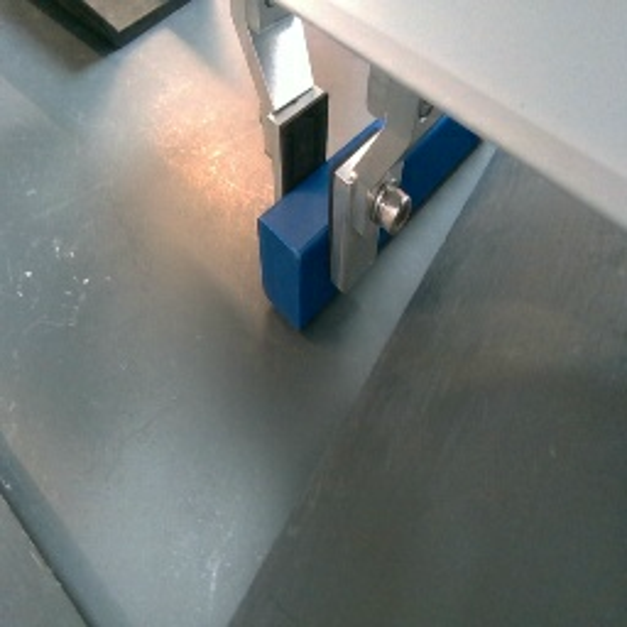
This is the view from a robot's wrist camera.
Q: What is the distance between the surface at 424,189 and the surface at 322,297, measured point to point?
A: 7.2 centimeters
Q: Relative to the camera, is the surface at 464,101 nearer than the surface at 23,557?
A: Yes
Q: I want to know how far the surface at 157,273 is from the camera.
A: 16.1 centimeters
Q: Work out how far the surface at 275,444 is from the camera's viewpoint.
A: 13.3 centimeters
Q: Let me know the depth of the surface at 322,297.
A: 14.9 centimeters
Q: Does the surface at 424,189 fall at a range of less than 10 centimeters from the camera?
A: No
Q: If I'm looking through this camera, how far away is the surface at 353,493?
A: 10.6 centimeters
